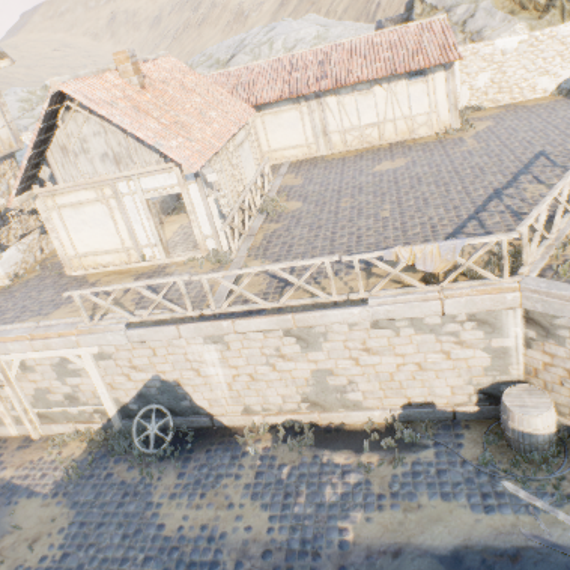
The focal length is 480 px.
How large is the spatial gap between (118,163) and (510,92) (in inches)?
729

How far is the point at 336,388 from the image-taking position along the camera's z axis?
1204 cm

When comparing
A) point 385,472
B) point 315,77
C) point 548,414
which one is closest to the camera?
point 548,414

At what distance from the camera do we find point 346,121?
20839 millimetres

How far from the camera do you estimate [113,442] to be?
13.5 meters

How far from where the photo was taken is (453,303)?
10.2 m

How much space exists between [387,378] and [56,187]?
35.9ft

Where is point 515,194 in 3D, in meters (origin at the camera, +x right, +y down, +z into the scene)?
(6.52, -2.63, 13.72)

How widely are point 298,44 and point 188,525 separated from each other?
30070 millimetres

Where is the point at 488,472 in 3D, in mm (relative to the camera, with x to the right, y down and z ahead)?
(4088, 3719, 10477)

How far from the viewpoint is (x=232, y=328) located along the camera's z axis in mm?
11433

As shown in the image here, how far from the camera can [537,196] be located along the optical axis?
1332 centimetres

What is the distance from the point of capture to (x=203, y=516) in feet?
36.4

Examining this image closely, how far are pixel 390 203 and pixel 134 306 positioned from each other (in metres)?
8.33

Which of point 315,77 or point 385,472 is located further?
point 315,77

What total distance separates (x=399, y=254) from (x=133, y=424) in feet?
28.8

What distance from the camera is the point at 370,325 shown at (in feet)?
35.9

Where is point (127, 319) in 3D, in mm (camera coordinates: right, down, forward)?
(-3972, 804, 12091)

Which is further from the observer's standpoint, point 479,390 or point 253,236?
point 253,236

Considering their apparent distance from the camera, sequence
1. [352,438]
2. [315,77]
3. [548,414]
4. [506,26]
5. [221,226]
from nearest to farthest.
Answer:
[548,414] < [352,438] < [221,226] < [315,77] < [506,26]

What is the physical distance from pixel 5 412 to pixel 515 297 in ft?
45.9

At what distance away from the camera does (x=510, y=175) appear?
14992mm

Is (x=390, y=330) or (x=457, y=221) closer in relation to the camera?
(x=390, y=330)
